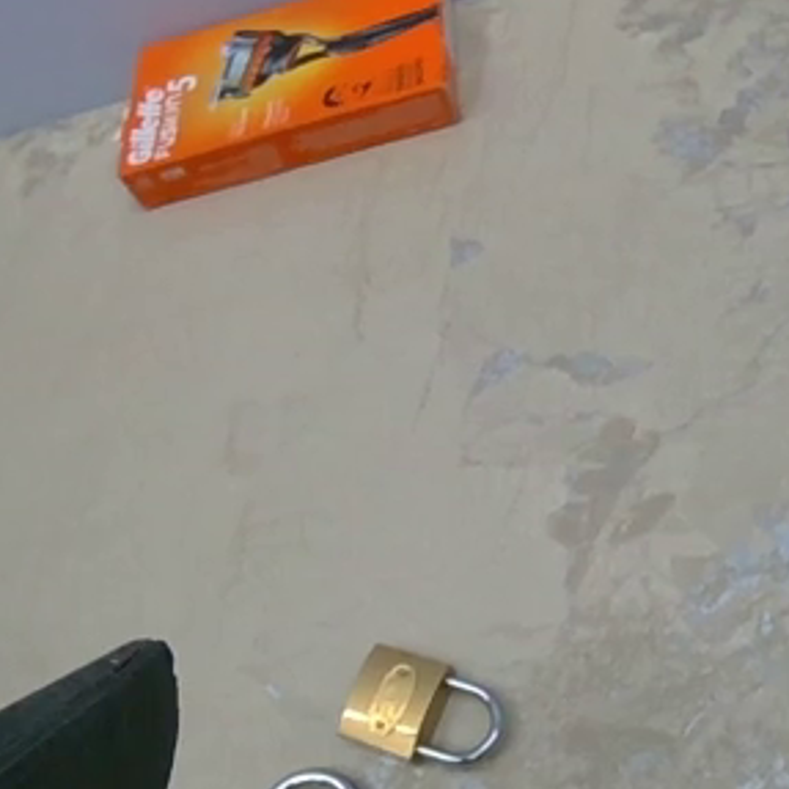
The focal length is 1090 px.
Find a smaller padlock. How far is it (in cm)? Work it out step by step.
Position in the image: (402, 691)
Endpoints: (353, 687), (502, 736)
Apparent size = √((502 − 353)² + (736 − 687)²) = 157 px
Physical size ≈ 5.8 cm
Depth = focal length × physical size ÷ apparent size = 1090 × 5.8 ÷ 157 = 40.3 cm
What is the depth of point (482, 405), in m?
0.447
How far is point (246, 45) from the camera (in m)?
0.570
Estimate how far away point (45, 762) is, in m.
0.106
